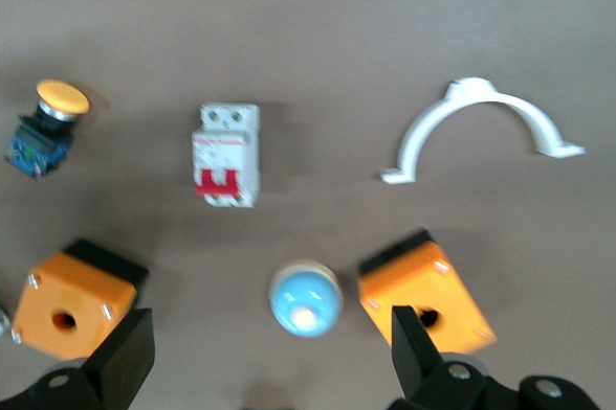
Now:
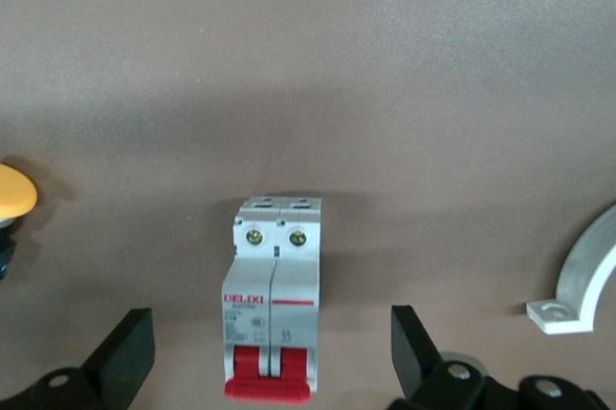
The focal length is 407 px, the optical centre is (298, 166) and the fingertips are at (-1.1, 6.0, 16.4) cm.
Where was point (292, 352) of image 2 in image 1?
[232, 172]
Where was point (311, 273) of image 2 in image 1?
[243, 132]
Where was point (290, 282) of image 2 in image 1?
[231, 135]
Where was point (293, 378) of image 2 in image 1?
[233, 184]
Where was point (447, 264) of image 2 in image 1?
[333, 145]
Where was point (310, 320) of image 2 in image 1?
[241, 153]
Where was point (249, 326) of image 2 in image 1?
[208, 157]
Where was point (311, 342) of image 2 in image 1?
[242, 167]
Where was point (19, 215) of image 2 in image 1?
[80, 113]
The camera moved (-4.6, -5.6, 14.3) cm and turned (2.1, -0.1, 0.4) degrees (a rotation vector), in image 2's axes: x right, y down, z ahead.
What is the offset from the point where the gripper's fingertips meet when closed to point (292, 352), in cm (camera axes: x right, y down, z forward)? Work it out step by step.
Match in image 1: (232, 172)
Lens distortion: small
Without the rotation = (232, 172) rotated by (-2.1, 0.1, -0.4) degrees = (233, 187)
Shift in y = 187 − 352 = -165 px
Pixels from centre = 187 − 166 = 21 px
Depth = (focal length × move down − pixels from centre × move ahead) ÷ shift = (407 × (-5.6) − 21 × 14.3) ÷ (-165) = (-2279.2 − 300.3) ÷ (-165) = -2579.5 ÷ (-165) = 15.6 cm
Right of the camera = (x − centre x) × depth ÷ focal length = (292 − 298) × 15.6 ÷ 407 = -0.2 cm
Down from the camera = (y − centre y) × depth ÷ focal length = (352 − 166) × 15.6 ÷ 407 = 7.1 cm
From the fingertips = (right, down, depth) − fingertips = (-0.2, 7.1, 15.6) − (-1.1, 6.0, 16.4) = (0.9, 1.1, -0.8) cm
Is that point where the fingertips would close? maybe
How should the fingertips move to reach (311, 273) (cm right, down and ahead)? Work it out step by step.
Match in image 1: (243, 132)
Lens distortion: small
Without the rotation = (243, 132) rotated by (-2.1, 0.1, -0.4) degrees = (244, 147)
Shift in y = 147 − 273 = -126 px
Pixels from centre = 147 − 166 = -19 px
Depth = (focal length × move down − pixels from centre × move ahead) ÷ shift = (407 × (-5.6) − (-19) × 14.3) ÷ (-126) = (-2279.2 − (-271.7)) ÷ (-126) = -2007.5 ÷ (-126) = 15.9 cm
Right of the camera = (x − centre x) × depth ÷ focal length = (311 − 298) × 15.9 ÷ 407 = 0.5 cm
Down from the camera = (y − centre y) × depth ÷ focal length = (273 − 166) × 15.9 ÷ 407 = 4.2 cm
From the fingertips = (right, down, depth) − fingertips = (0.5, 4.2, 15.9) − (-1.1, 6.0, 16.4) = (1.6, -1.8, -0.5) cm
Is that point where the fingertips would close? maybe
